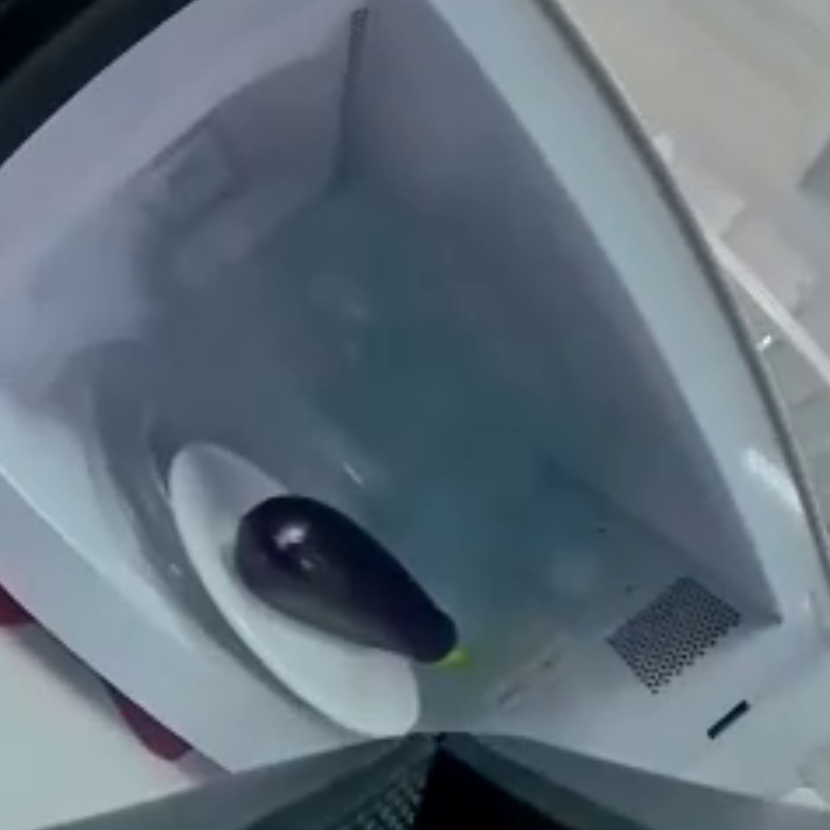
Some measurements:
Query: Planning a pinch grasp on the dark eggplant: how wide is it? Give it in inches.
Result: 1.6
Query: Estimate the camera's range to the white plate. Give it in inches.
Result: 7.9
